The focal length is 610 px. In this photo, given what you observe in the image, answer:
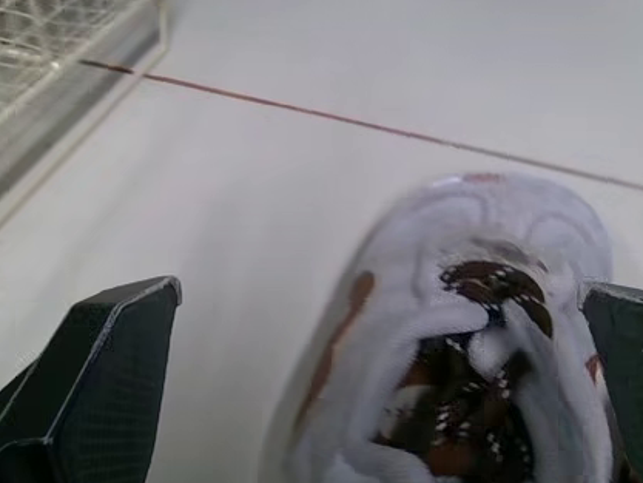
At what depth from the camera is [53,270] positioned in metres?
0.188

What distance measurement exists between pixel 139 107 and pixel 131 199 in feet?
0.178

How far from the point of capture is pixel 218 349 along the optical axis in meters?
0.172

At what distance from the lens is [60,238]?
197 mm

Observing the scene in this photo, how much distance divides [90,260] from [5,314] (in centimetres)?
3.0

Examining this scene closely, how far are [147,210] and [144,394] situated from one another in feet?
0.448

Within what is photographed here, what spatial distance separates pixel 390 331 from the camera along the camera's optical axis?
124 mm

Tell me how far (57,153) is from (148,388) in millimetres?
169

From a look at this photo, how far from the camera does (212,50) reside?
28.0 cm

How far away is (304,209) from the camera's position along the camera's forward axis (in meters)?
0.214

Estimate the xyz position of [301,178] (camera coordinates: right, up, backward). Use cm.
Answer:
(-0.8, 2.4, -22.5)

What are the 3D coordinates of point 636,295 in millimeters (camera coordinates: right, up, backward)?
(46, -8, -87)

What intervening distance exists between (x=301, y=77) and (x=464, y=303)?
17.3 centimetres

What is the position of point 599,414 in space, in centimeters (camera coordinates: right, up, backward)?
(5.1, -3.2, -10.9)

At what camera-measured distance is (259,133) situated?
9.52 inches

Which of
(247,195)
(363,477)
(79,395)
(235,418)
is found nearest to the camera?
(79,395)

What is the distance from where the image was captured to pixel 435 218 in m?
0.160

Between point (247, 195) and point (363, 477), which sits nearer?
point (363, 477)

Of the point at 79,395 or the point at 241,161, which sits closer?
the point at 79,395

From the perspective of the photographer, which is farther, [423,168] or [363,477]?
[423,168]

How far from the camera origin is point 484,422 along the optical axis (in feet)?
0.367

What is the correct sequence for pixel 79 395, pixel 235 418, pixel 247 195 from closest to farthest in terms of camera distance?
pixel 79 395, pixel 235 418, pixel 247 195

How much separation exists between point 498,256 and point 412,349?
0.037m
